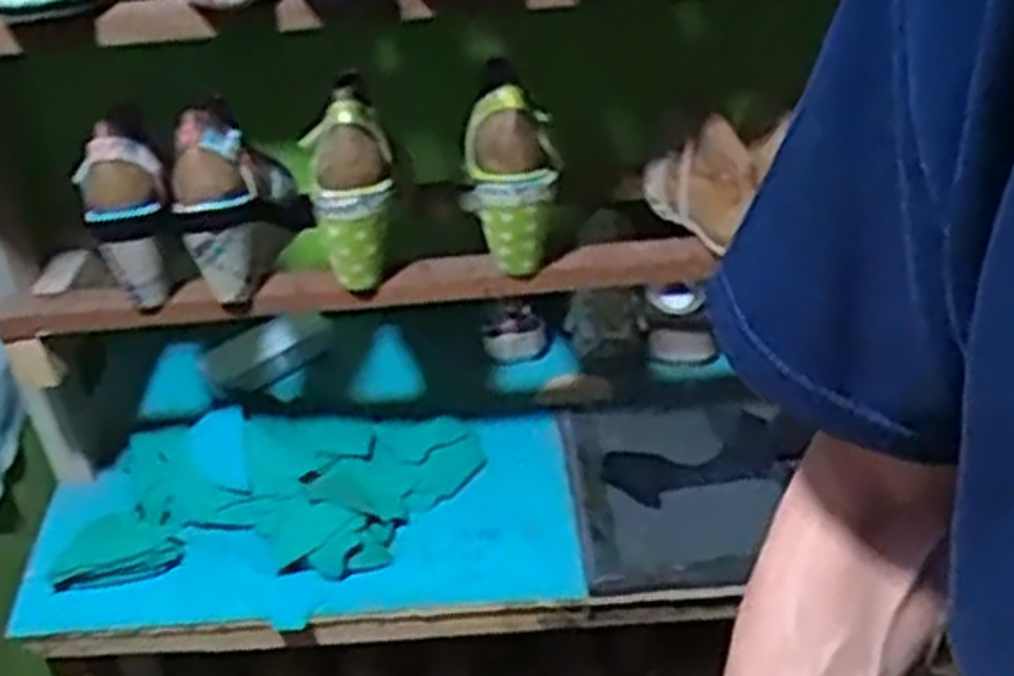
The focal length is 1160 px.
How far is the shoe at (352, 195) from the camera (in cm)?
92.7
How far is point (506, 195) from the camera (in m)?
0.890
